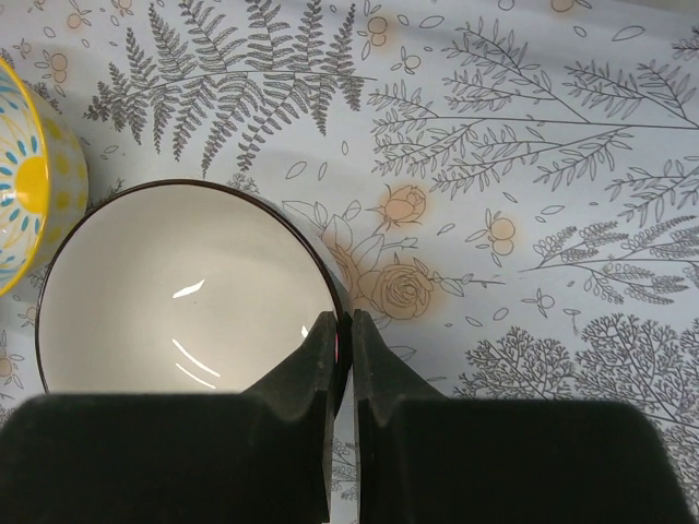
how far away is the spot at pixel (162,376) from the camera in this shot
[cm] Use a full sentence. From where the picture was taken, the spot at pixel (162,376) is about 17.5 centimeters away.
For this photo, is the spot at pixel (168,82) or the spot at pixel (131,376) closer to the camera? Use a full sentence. Out of the spot at pixel (168,82) and the spot at pixel (131,376), closest to the camera is the spot at pixel (131,376).
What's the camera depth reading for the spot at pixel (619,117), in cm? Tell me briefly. The depth of the spot at pixel (619,117) is 17.4 centimeters.
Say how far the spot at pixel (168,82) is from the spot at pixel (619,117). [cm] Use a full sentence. distance from the spot at pixel (168,82) to the spot at pixel (619,117) is roughly 21.4 centimeters
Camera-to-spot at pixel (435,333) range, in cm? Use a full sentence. From the viewpoint of this photo, the spot at pixel (435,333) is 19.7 centimeters away.
